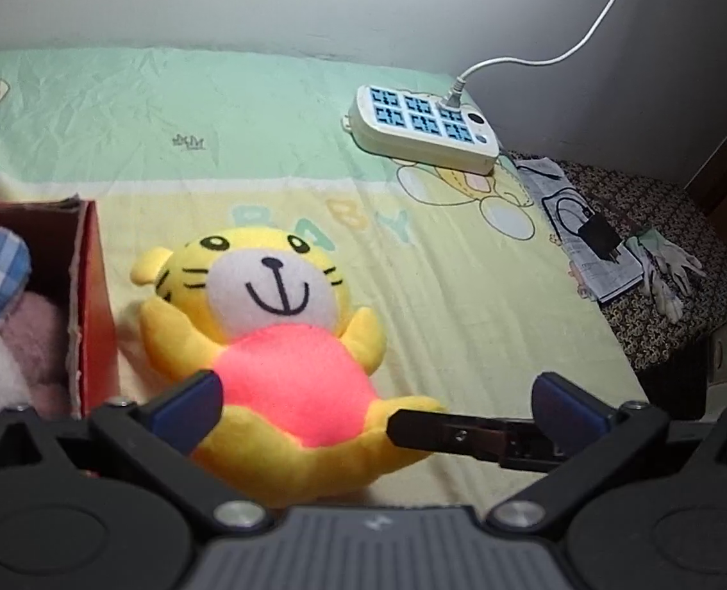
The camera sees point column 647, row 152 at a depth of 97.8 cm.
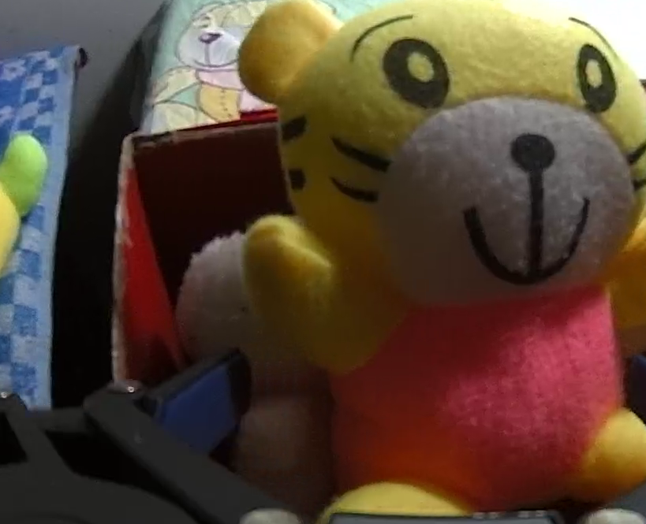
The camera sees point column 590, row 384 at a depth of 15.7 cm.
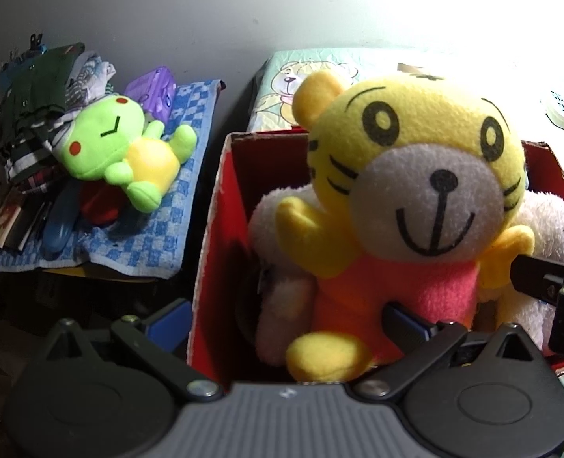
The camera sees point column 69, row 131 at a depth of 28.8 cm.
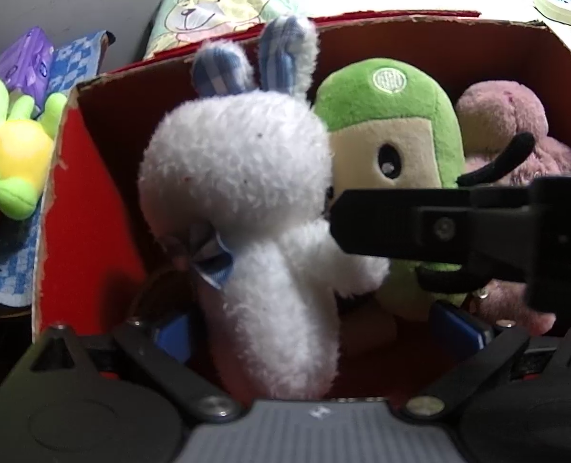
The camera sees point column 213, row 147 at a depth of 10.9 cm.
